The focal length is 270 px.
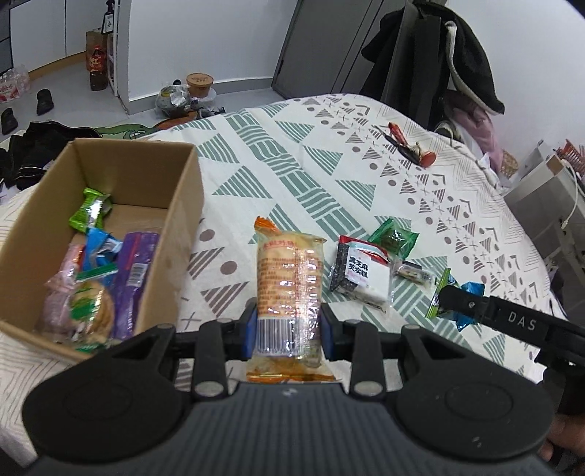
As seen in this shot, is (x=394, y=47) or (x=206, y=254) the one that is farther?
(x=394, y=47)

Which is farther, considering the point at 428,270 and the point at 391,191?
the point at 391,191

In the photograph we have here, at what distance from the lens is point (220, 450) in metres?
0.040

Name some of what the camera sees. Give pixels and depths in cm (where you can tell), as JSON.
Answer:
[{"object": "floor", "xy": [73, 88]}, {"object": "bed", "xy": [293, 154], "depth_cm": 42.1}]

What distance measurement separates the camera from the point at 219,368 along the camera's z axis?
0.068 m

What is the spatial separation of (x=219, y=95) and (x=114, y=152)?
4.456 ft

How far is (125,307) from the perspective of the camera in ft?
0.630

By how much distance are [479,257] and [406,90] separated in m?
0.536

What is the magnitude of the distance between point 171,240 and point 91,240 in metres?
0.121

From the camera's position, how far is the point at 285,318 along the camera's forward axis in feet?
0.443

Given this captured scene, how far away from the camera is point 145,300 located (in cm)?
14.2

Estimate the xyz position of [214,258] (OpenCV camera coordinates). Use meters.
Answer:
(-0.078, 0.015, 0.279)

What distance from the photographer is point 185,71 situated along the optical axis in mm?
1109

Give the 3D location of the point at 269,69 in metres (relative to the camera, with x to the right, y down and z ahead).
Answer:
(-0.116, -1.077, 1.436)

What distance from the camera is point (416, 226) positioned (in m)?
0.398

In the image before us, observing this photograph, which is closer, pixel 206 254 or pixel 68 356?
pixel 68 356

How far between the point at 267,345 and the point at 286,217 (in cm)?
22.9

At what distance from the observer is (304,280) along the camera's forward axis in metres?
0.148
